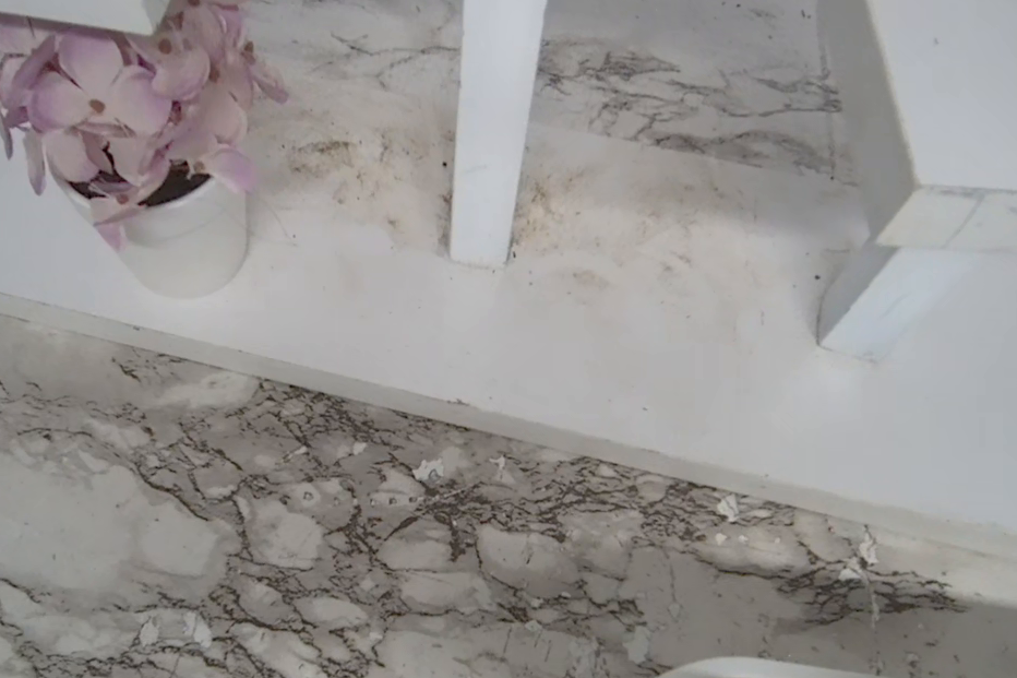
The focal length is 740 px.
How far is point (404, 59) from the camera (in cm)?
38.4
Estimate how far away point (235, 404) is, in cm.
30.6
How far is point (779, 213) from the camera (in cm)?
33.1
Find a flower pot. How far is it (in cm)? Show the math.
Position in the image: (180, 240)
Opposite edges: (131, 270), (247, 219)
Size in pixels = √((247 - 131)² + (270 - 219)²) = 127 px
True size ≈ 4.8 cm
Distance from the camera = focal length · true size / size in pixels = 740 · 4.8 / 127 = 28.0 cm
